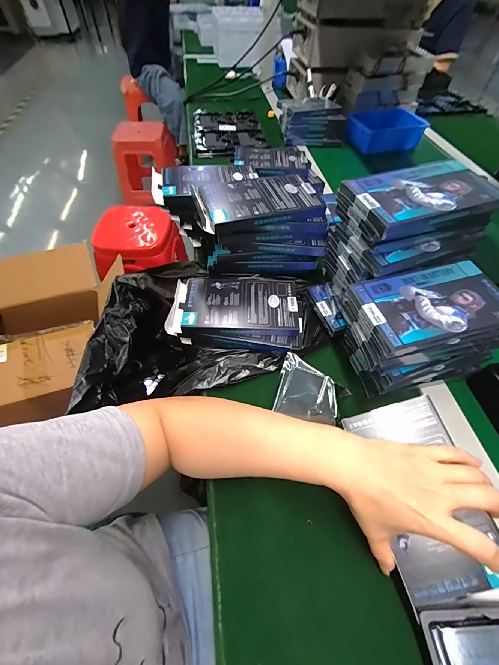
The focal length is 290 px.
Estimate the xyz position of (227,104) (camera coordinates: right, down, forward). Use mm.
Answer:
(-74, -769, 984)

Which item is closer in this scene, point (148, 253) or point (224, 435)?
point (224, 435)

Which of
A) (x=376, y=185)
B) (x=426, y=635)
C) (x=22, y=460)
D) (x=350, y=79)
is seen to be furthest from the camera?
(x=350, y=79)

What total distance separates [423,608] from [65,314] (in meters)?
1.158

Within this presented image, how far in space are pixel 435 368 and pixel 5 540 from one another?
43.4 centimetres

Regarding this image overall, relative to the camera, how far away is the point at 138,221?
3.623ft

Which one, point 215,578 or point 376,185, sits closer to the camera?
point 215,578

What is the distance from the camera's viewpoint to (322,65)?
2.888 feet

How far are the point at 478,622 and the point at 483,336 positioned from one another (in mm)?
263

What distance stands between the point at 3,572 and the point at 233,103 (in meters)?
1.226

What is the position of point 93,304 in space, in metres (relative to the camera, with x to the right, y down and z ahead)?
(-0.556, -0.098, 1.039)

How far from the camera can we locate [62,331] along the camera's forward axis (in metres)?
0.873

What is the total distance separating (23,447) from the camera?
20.6 cm

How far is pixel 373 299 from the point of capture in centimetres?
33.0

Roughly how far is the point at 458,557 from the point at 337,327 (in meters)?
0.280

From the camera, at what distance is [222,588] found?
282mm

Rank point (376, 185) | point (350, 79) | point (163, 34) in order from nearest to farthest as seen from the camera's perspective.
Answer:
point (376, 185) → point (350, 79) → point (163, 34)

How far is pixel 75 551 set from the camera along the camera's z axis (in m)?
0.215

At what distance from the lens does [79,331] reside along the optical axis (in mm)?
876

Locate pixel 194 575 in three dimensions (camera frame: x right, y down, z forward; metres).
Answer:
(-0.088, 0.386, 0.463)

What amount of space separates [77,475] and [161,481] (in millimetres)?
742

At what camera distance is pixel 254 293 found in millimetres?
443

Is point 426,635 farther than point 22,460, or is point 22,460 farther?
point 426,635
